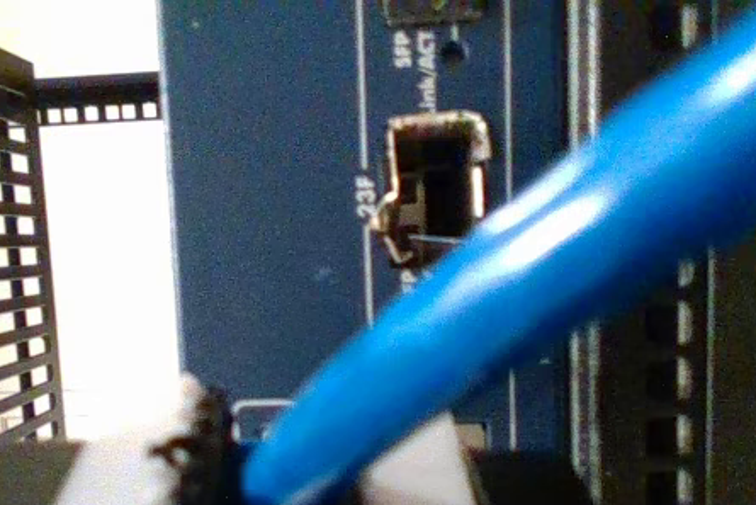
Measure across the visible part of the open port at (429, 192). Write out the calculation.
True size ≈ 1.1 cm
Endpoints: (388, 185), (486, 203)
Apparent size = √((486 − 388)² + (203 − 185)²) = 100 px
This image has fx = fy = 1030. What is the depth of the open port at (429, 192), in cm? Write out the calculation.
Distance from the camera = focal length × true size ÷ apparent size = 1030 × 1.1 ÷ 100 = 11.3 cm
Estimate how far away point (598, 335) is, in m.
0.11
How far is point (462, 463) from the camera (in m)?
0.09
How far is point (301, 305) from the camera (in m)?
0.12
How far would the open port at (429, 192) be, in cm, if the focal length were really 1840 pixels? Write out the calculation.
Distance from the camera = focal length × true size ÷ apparent size = 1840 × 1.1 ÷ 100 = 20.2 cm
